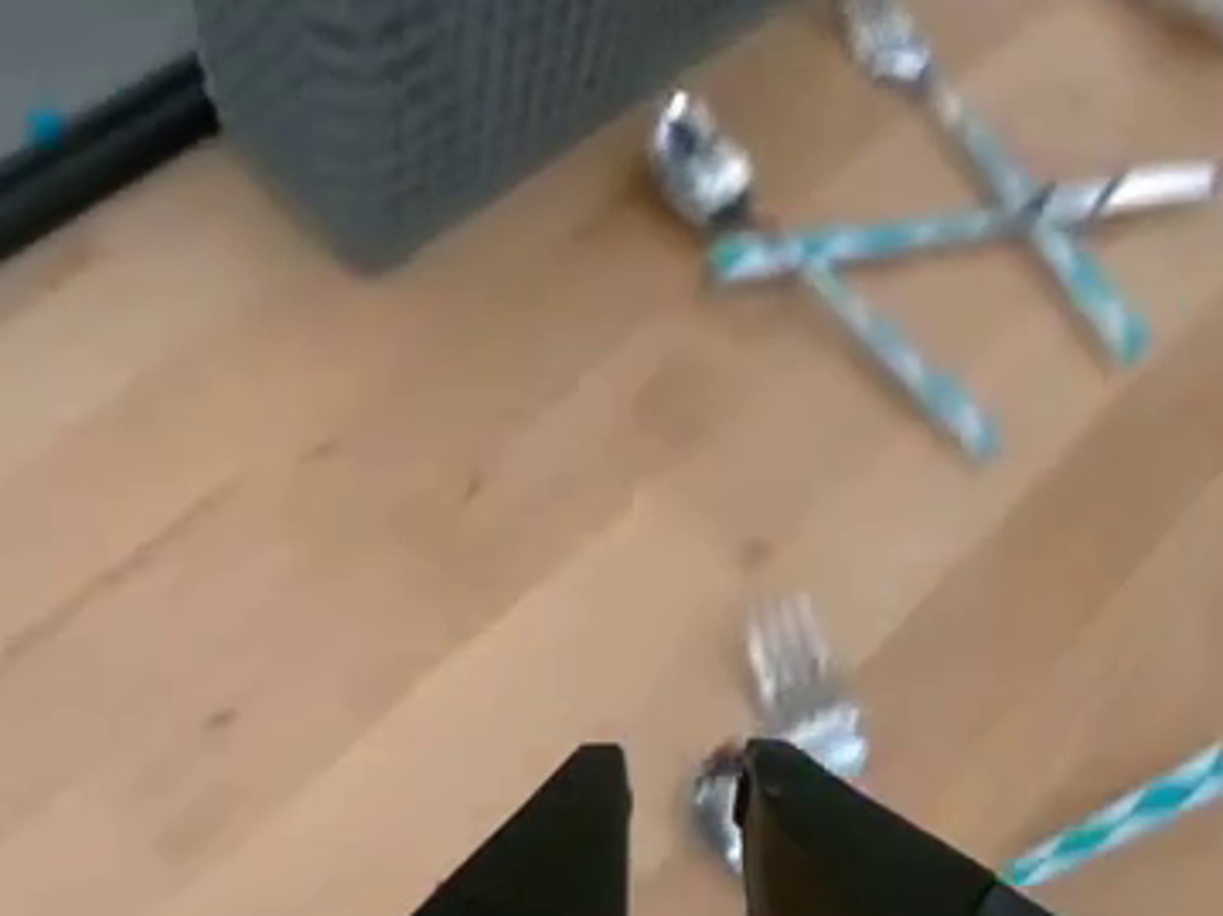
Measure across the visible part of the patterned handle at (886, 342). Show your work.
True size: about 9.9 cm
Edge pixels: (808, 265), (994, 450)
Size in pixels = sqrt((994 - 808)^2 + (450 - 265)^2) = 262 px
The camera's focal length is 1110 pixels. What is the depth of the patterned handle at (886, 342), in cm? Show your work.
Distance from the camera = focal length * true size / size in pixels = 1110 * 9.9 / 262 = 41.9 cm
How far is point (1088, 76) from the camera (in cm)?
48.1
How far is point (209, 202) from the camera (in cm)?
39.5
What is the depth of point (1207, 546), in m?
0.412
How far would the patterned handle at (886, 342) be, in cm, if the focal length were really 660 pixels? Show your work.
Distance from the camera = focal length * true size / size in pixels = 660 * 9.9 / 262 = 24.9 cm
